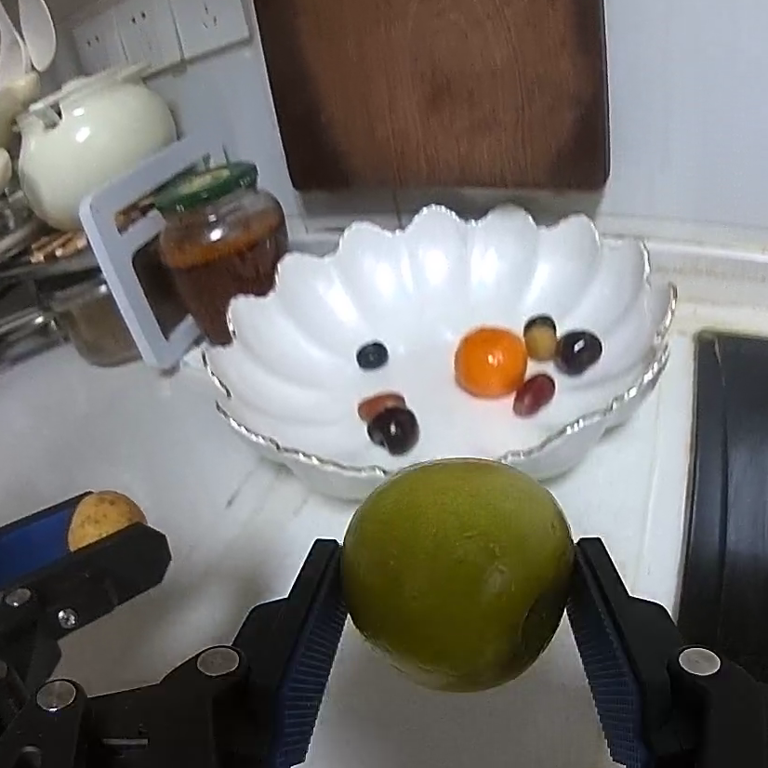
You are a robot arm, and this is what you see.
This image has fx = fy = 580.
The estimated depth of the large round green fruit near 456,569 from the camera is four inches.
